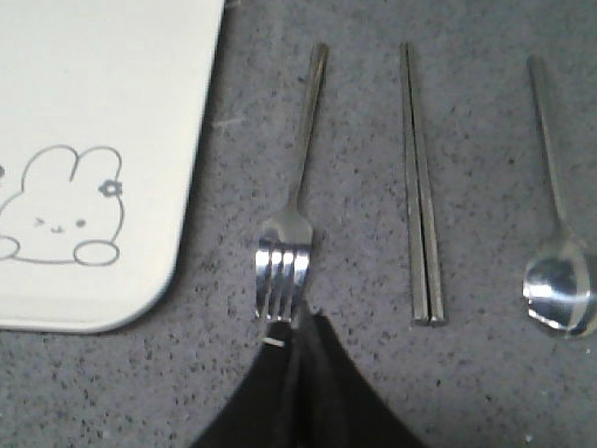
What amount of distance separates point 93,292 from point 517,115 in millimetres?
242

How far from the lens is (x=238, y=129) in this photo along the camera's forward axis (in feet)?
1.031

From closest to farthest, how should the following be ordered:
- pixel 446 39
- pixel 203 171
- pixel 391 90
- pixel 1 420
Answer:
1. pixel 1 420
2. pixel 203 171
3. pixel 391 90
4. pixel 446 39

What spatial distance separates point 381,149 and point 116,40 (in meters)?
0.175

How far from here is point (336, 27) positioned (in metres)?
0.363

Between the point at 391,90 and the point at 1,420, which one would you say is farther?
the point at 391,90

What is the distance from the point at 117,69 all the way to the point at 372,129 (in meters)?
0.152

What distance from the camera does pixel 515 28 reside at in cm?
36.7

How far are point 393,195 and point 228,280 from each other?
95 millimetres

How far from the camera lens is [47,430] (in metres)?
0.227

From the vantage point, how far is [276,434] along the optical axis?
0.075 m

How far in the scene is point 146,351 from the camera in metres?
0.246

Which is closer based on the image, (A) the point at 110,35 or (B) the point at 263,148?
(B) the point at 263,148

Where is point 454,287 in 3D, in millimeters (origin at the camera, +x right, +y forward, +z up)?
(71, 266, -29)

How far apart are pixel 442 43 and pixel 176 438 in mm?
271

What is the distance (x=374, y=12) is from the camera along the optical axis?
0.372 meters

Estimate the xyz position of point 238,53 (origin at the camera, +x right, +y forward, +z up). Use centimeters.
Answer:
(-3.6, 34.7, 10.4)

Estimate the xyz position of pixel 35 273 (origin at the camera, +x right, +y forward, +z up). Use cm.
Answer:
(-11.9, 26.2, -2.2)

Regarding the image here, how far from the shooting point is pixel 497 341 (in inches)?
9.96

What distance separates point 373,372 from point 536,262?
97mm

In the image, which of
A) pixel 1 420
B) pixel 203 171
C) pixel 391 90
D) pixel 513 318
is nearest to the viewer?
pixel 1 420

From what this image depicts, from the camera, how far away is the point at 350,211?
28.7cm

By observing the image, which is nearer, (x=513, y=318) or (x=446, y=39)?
(x=513, y=318)
